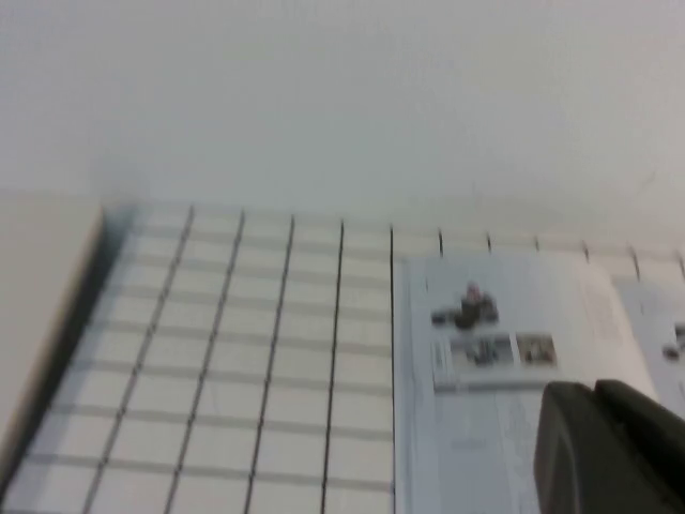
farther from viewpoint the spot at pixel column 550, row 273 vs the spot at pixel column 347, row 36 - The spot at pixel column 550, row 273.
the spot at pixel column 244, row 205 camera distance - 62.5 centimetres.
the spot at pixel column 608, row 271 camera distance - 64.4 centimetres.
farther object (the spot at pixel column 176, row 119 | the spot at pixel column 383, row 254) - The spot at pixel column 383, row 254.
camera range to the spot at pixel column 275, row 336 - 55.7 centimetres.
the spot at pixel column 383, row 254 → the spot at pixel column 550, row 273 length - 16.1 centimetres.
